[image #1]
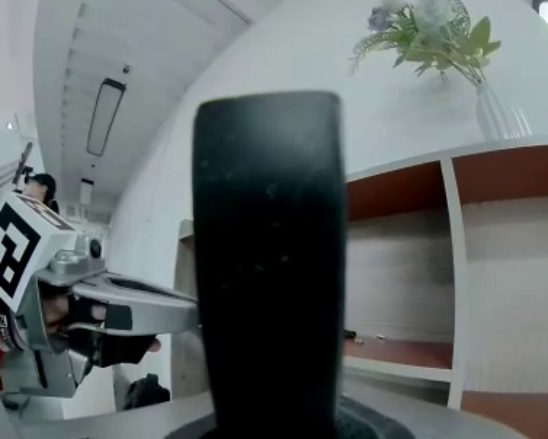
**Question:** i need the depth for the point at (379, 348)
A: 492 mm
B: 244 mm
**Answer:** B

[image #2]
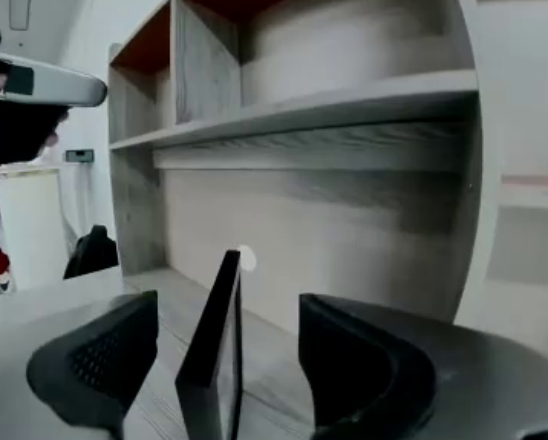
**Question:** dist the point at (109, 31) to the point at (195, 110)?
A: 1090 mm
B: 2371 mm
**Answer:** A

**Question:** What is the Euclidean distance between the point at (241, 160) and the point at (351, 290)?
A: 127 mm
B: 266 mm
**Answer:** B

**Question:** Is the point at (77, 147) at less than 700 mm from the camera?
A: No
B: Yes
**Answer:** A

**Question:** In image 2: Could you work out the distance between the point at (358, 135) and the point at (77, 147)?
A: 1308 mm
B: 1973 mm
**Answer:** B

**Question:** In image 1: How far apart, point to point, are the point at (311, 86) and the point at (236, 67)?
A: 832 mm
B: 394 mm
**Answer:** A

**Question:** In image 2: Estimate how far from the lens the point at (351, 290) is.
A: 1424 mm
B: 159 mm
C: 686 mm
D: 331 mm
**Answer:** D

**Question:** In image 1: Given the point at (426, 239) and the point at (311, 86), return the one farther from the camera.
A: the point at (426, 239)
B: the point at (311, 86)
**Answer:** B

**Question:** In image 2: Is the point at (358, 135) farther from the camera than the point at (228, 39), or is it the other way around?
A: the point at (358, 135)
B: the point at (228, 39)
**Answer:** B

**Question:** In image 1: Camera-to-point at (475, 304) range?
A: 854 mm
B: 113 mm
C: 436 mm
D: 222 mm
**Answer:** D

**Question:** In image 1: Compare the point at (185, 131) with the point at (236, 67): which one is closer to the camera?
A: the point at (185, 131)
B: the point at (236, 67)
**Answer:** B

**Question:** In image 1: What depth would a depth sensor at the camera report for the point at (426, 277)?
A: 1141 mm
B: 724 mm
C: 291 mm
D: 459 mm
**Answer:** C

